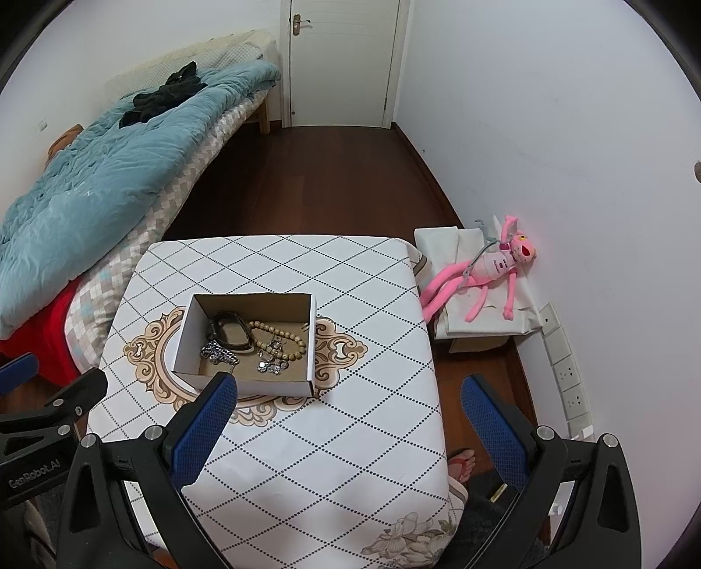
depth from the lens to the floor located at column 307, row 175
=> 143cm.
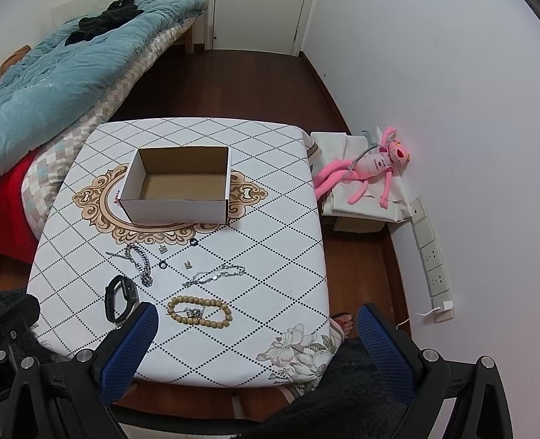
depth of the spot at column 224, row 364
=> 28cm.
